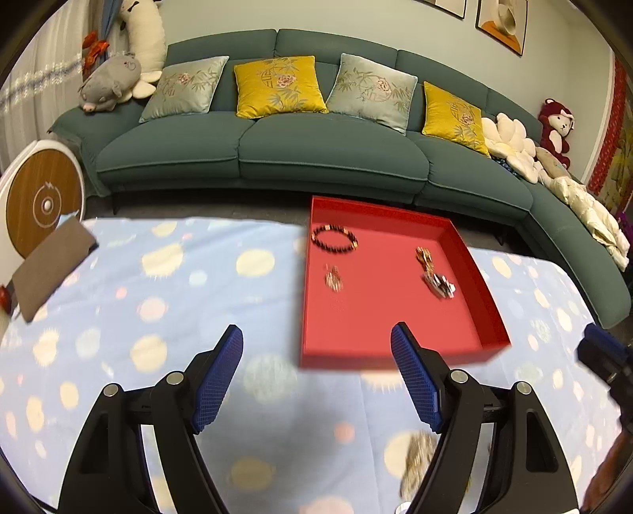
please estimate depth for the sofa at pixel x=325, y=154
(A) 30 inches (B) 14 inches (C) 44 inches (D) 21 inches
A
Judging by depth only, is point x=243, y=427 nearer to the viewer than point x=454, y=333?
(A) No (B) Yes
B
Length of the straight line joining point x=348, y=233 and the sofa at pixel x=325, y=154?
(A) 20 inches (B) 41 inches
A
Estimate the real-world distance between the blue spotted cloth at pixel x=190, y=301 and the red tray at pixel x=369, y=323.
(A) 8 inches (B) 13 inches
A
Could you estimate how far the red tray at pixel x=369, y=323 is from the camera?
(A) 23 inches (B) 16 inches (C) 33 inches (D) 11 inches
D
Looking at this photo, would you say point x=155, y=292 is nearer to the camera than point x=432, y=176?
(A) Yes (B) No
A
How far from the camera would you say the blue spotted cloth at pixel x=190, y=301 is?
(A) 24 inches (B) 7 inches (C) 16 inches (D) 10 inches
D
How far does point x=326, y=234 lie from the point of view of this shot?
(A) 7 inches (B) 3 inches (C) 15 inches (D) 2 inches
C
